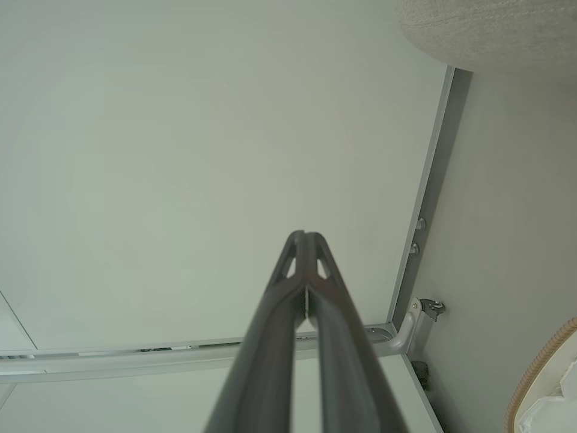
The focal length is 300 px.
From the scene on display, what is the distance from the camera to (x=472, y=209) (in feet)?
2.29

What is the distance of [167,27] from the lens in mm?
598

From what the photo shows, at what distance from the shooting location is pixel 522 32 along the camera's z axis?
189 millimetres

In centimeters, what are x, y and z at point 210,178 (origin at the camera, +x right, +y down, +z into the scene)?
(-18.9, -9.2, 73.3)

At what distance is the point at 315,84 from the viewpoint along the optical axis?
2.183 ft

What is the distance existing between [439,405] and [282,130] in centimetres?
89.1

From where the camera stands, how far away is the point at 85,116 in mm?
643

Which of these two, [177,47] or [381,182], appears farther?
[381,182]

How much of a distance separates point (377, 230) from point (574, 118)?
47.7 centimetres

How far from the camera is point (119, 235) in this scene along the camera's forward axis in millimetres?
768

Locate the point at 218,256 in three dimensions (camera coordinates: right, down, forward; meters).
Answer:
(-0.195, 0.111, 0.825)

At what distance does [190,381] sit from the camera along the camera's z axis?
2.832 feet

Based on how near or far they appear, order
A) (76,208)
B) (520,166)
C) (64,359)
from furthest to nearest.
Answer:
(64,359)
(76,208)
(520,166)

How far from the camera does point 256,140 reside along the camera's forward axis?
0.71 metres

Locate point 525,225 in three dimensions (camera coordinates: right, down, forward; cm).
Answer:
(46.2, 1.6, 54.9)

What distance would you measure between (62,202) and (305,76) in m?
0.65

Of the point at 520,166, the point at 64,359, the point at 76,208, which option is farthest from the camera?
the point at 64,359

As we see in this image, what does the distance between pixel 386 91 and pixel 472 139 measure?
0.797 ft

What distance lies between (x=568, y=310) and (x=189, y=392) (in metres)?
0.93

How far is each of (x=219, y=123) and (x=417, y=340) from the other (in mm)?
875

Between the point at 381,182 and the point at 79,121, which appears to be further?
the point at 381,182

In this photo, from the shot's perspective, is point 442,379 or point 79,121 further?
point 442,379

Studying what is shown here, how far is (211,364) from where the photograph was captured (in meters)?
0.92
